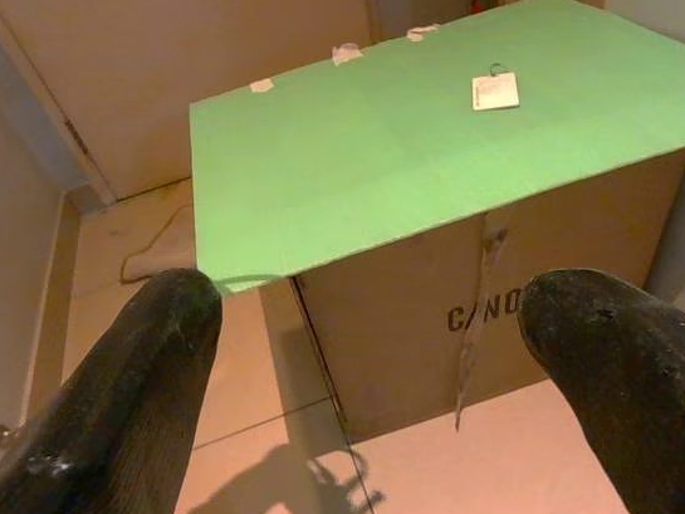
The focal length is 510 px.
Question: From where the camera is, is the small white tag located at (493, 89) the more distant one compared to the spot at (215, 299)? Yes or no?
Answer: Yes.

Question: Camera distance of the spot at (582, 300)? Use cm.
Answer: 8.5 centimeters from the camera.

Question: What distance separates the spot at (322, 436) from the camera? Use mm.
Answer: It's about 886 millimeters away.

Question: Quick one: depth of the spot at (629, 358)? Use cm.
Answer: Roughly 7.3 centimeters from the viewpoint.

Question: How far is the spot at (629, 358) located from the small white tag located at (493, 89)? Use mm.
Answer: Approximately 595 millimeters.

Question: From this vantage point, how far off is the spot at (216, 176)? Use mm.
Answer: It's 617 millimeters away.

